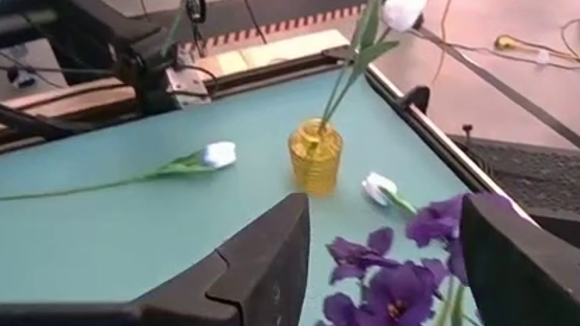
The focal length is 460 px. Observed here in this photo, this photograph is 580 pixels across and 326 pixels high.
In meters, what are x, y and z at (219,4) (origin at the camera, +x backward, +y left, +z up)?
(-3.010, 0.459, 1.046)

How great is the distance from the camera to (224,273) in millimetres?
69

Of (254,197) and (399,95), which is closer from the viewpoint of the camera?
(254,197)

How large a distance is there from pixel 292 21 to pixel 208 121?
87.18 inches

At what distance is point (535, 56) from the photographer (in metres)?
2.53

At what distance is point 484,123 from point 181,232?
1.88 metres

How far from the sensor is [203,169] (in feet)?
2.23

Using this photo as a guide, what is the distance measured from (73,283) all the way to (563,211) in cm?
92.5

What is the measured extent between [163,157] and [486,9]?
293.1 centimetres

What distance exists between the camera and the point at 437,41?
2685mm

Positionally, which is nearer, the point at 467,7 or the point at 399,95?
the point at 399,95

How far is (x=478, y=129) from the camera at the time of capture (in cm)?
209.5

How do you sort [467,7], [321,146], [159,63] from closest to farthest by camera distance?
[321,146] < [159,63] < [467,7]

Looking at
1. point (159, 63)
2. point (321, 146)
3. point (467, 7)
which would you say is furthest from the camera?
point (467, 7)

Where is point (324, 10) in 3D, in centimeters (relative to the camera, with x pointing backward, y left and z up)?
(-290.9, -22.8, 99.8)

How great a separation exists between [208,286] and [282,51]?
87.5 centimetres

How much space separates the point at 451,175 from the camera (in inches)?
26.10

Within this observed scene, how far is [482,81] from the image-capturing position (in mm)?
2373

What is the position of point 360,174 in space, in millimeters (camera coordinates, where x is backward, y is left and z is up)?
(-675, -107, -16)

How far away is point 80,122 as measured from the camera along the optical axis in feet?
2.54

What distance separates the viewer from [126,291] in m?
0.56

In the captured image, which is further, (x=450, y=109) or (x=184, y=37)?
(x=450, y=109)

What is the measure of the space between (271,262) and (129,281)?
1.773 feet
